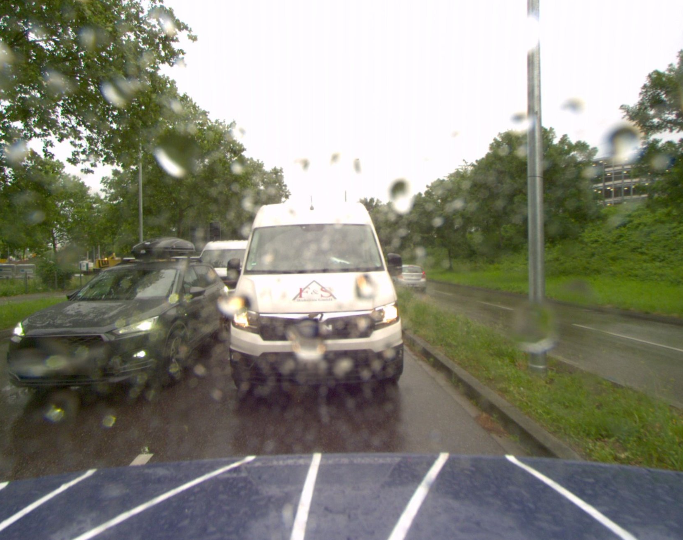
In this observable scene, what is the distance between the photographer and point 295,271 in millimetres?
5928

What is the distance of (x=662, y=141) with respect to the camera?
12768 mm

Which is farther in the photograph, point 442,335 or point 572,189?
point 572,189

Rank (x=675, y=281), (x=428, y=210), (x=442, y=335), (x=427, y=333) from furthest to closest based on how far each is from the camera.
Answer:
1. (x=428, y=210)
2. (x=675, y=281)
3. (x=427, y=333)
4. (x=442, y=335)

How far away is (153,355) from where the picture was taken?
13.9 ft

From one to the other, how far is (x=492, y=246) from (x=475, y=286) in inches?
1020

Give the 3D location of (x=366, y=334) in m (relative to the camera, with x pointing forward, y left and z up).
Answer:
(4.12, -0.24, -0.70)

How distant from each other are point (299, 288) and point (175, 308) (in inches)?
79.7

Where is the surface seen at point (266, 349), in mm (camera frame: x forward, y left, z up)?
(3724, 773, -791)

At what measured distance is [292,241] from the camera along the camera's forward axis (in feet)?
17.1

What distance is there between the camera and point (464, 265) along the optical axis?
45.6 m

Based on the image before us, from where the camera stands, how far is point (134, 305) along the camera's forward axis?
17.3ft

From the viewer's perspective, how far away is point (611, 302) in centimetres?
1396

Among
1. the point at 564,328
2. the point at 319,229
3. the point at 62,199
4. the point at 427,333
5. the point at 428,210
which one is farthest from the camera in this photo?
the point at 428,210

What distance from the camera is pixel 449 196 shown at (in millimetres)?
38014

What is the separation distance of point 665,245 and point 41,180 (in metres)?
31.4

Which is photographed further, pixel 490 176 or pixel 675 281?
pixel 490 176

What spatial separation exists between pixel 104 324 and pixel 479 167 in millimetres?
24241

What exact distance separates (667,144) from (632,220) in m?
19.4

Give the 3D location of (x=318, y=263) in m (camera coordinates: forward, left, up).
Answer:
(6.17, 0.43, 0.11)

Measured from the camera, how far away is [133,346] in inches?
164

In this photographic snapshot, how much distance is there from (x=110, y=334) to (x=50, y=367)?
2.08 feet

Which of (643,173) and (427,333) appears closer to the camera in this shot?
(427,333)
